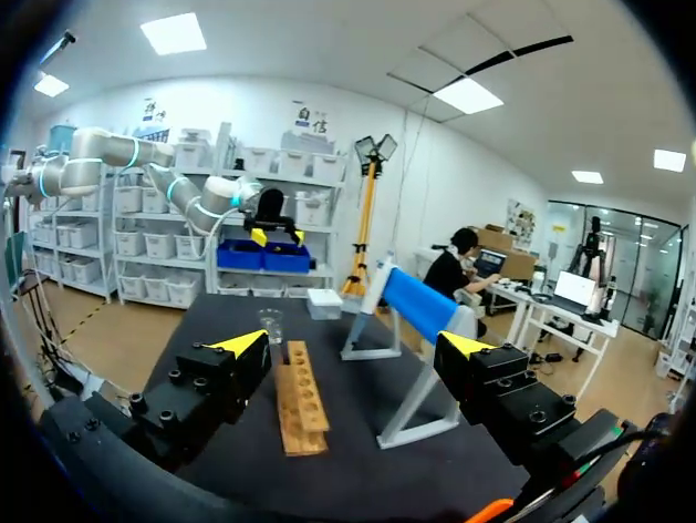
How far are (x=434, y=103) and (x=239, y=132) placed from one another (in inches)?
90.79

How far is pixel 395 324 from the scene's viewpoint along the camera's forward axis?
23.05 inches

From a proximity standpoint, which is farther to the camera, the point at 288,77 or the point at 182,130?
the point at 288,77

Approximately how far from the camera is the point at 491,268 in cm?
192.4

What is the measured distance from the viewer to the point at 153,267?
185.1cm

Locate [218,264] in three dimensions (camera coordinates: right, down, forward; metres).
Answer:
(-1.132, 0.033, 1.822)

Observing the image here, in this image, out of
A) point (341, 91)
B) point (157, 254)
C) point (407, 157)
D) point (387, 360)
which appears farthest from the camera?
point (407, 157)

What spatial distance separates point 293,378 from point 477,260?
7.379ft

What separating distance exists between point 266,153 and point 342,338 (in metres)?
1.79

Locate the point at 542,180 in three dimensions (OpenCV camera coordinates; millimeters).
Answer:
(4337, -1765, 3611)

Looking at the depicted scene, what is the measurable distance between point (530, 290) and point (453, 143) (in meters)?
2.46

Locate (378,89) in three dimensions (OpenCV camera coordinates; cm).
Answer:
(34.9, -199.8, 216.6)

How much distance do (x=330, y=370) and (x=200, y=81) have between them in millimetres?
3119

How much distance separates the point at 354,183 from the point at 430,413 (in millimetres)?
2483

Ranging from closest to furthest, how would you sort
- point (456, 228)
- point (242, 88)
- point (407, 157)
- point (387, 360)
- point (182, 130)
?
point (387, 360)
point (182, 130)
point (242, 88)
point (407, 157)
point (456, 228)

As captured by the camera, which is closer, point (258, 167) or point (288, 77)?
point (258, 167)

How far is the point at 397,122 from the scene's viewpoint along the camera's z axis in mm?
2559

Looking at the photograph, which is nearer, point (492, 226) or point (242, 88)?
point (242, 88)

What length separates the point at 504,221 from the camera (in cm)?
353.5

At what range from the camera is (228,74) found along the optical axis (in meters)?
1.79

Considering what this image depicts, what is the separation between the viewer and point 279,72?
1886 mm

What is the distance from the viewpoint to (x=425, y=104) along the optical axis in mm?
2318

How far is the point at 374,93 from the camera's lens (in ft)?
7.51
